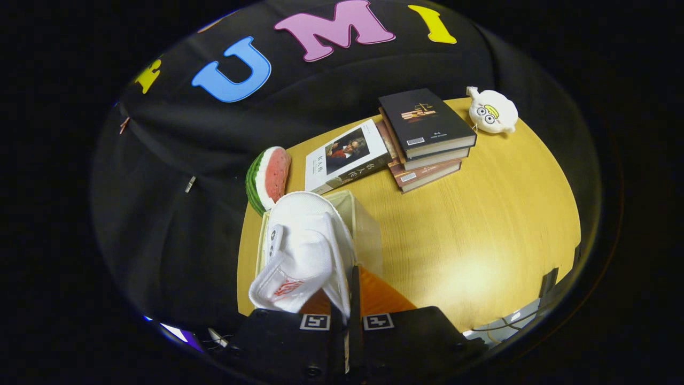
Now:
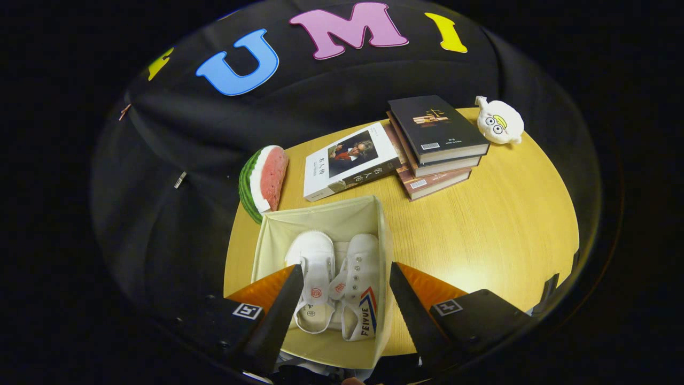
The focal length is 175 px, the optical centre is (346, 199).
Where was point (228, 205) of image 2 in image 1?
[237, 205]
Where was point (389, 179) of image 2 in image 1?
[382, 173]
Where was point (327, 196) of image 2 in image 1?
[326, 192]
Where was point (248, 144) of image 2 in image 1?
[253, 146]
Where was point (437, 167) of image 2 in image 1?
[425, 160]
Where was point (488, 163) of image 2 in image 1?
[481, 153]
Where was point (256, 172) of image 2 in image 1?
[260, 174]
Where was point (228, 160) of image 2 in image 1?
[235, 163]
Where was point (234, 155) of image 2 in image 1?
[240, 157]
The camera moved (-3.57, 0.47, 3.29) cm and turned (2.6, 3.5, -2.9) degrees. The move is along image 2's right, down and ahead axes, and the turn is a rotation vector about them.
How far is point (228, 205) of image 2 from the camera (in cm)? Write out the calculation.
Match in image 1: (237, 205)
Lens distortion: too large to triangulate
Depth by eye ≈ 97.4 cm
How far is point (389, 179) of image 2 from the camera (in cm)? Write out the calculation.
Match in image 1: (382, 173)
Lens distortion: small
With the camera's turn undone = (382, 173) rotated by (-2.6, -3.5, 2.9) degrees = (372, 183)
Shift in x = 372 - 389 = -17 px
Pixels from centre = 372 - 346 = 26 px
Depth = (focal length · move right - pixels from centre · move ahead) / shift = (175 · (-3.57) - 26 · 3.29) / (-17) = (-624.75 - 85.54) / (-17) = -710.29 / (-17) = 41.8 cm
